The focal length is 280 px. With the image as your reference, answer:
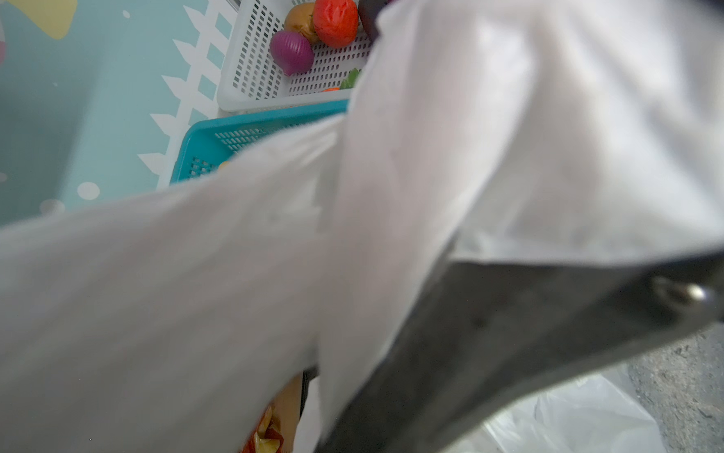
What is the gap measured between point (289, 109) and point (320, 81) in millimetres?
155

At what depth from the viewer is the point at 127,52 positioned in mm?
372

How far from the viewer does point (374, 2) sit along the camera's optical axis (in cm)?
41.1

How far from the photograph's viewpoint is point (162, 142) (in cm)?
41.9

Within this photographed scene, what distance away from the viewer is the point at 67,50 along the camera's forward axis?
321mm

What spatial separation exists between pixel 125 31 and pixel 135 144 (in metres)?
0.141

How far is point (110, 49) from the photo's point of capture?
13.97 inches

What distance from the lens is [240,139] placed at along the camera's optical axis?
43.7 centimetres

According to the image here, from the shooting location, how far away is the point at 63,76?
1.048 feet

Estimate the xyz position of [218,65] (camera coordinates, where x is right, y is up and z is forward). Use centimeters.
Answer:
(-26.2, 27.6, 49.3)

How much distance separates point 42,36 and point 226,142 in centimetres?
21.1

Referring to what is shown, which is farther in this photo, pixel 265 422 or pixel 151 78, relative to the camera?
pixel 151 78

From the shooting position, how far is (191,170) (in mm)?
445

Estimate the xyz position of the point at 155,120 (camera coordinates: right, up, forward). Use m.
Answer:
(-0.309, 0.150, 0.409)

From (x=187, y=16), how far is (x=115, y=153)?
24.2cm

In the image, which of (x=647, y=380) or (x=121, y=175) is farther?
(x=121, y=175)

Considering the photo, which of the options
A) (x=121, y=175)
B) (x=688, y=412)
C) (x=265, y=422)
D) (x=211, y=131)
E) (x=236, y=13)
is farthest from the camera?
(x=236, y=13)

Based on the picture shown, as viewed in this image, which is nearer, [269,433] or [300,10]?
[269,433]

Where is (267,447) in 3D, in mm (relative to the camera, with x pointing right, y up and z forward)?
(-103, -224, 310)

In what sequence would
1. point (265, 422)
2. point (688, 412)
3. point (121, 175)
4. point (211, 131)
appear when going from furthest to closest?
point (211, 131), point (121, 175), point (265, 422), point (688, 412)

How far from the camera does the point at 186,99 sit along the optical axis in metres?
0.447

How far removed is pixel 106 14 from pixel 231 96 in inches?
6.36

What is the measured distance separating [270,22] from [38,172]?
39.3 cm
